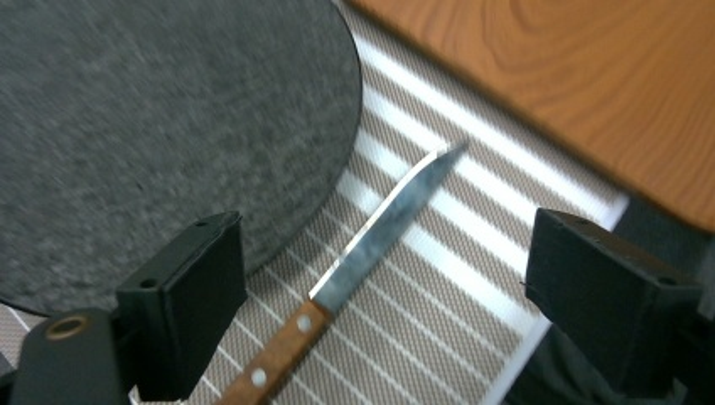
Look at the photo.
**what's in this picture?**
a knife lies on a striped woven mat between a round dark grey surface and a wooden surface, with black gripper jaws at the lower edges.

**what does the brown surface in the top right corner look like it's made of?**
it looks like wood, with a visible grain.

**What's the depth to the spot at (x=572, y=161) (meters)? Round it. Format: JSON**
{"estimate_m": 0.18}

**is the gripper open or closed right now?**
the gripper is open, with its jaws spread wide apart.

